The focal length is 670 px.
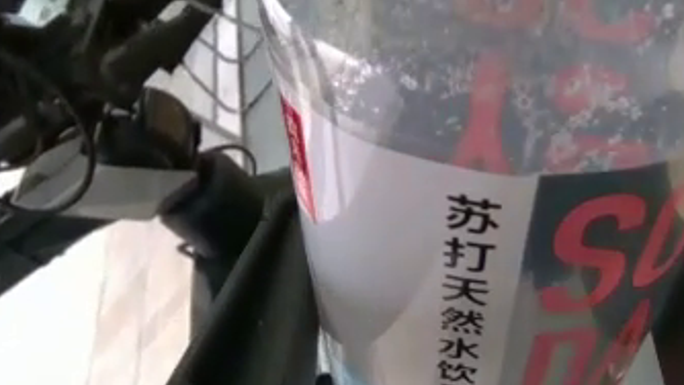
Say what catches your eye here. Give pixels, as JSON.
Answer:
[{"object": "bottle", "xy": [523, 166]}]

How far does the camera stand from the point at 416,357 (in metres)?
0.087

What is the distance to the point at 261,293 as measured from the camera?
101 mm

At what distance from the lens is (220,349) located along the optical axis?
0.090 m

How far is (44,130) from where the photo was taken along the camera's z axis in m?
0.510

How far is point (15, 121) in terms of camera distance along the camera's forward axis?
50.4 centimetres

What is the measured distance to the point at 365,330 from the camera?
9.0cm
